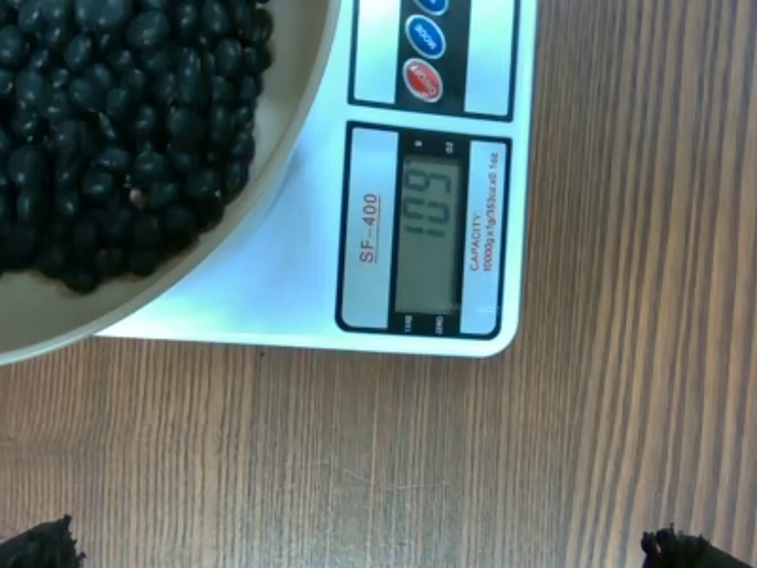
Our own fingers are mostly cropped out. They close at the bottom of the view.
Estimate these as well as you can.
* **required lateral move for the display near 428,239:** right
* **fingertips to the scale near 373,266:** 0.12 meters
